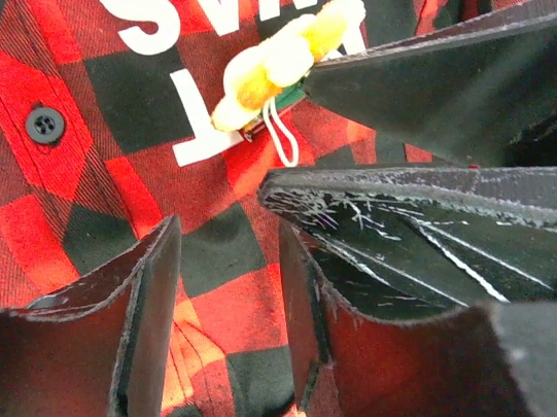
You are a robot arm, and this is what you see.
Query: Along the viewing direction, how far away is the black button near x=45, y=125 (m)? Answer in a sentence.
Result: The black button near x=45, y=125 has a depth from the camera of 0.135 meters.
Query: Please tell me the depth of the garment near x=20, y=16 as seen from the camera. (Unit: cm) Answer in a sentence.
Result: In this image, the depth of the garment near x=20, y=16 is roughly 12.6 centimeters.
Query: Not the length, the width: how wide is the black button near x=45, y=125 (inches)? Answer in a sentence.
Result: In reality, the black button near x=45, y=125 is 0.5 inches wide.
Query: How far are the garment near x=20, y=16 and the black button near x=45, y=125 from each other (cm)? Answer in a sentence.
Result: The direct distance between the garment near x=20, y=16 and the black button near x=45, y=125 works out to 3.5 centimeters.
